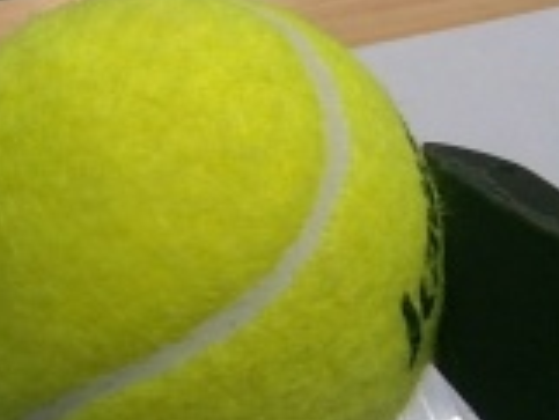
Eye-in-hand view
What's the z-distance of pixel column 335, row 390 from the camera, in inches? 3.3 in
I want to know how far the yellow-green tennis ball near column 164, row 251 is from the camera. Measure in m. 0.077 m
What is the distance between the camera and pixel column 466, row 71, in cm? 34.0 cm
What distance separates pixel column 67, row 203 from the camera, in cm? 7.8 cm
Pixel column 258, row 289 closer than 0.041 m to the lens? No
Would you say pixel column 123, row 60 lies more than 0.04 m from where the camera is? Yes
